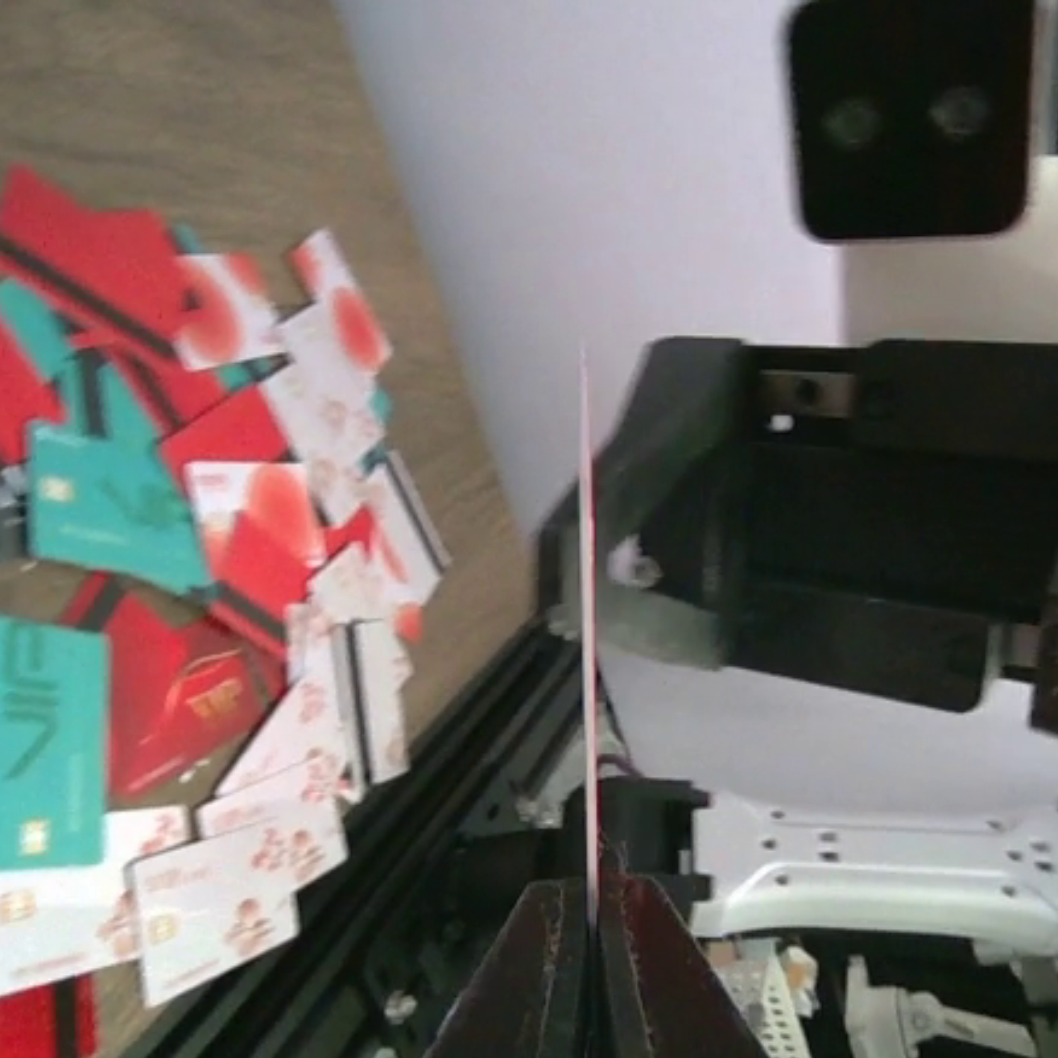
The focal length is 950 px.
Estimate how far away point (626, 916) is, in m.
0.08
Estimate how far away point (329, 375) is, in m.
0.54
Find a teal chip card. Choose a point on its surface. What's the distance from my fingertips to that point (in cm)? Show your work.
Where the fingertips would meet: pixel (593, 933), depth ≈ 9.5 cm
Teal chip card: pixel (37, 677), depth ≈ 33.3 cm
Ahead = object depth - fingertip depth = 33.3 - 9.5 = 23.8 cm
Right of the fingertips ≈ -19.6 cm
Down from the fingertips ≈ -0.3 cm
Straight-line distance = sqrt(ahead^2 + right^2 + down^2) = sqrt(23.8^2 + (-19.6)^2 + (-0.3)^2) = 30.8 cm
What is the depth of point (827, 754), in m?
0.80
